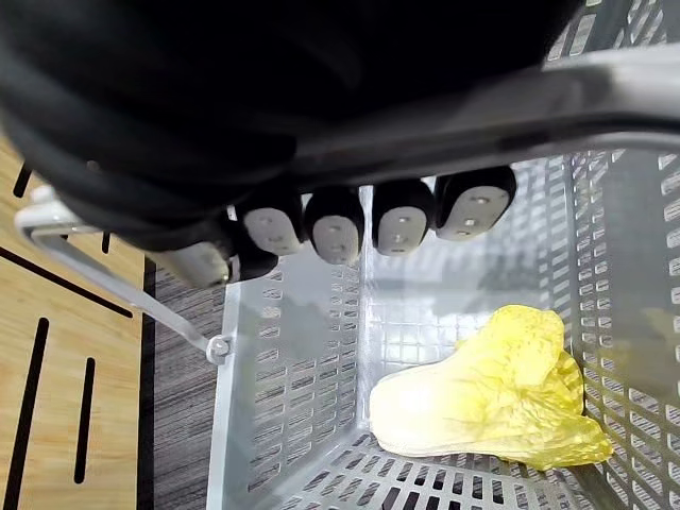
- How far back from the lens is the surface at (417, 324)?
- 33.5cm
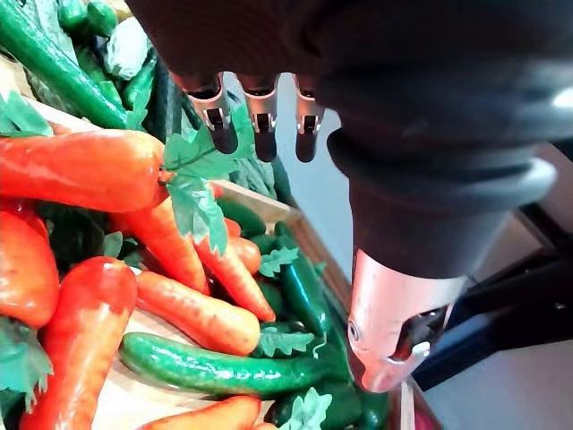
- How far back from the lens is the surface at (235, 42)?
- 6.5cm
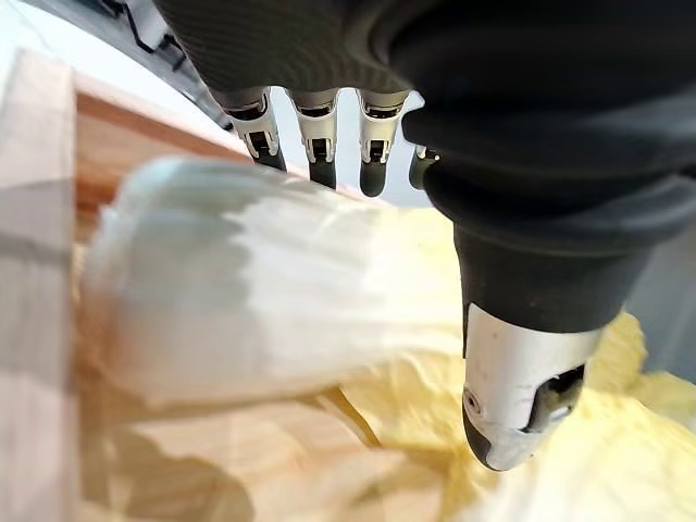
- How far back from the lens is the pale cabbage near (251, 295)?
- 11.7cm
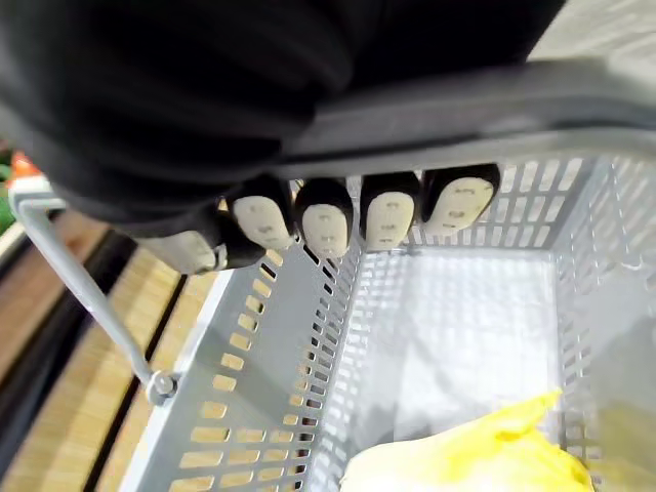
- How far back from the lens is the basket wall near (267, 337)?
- 21.7cm
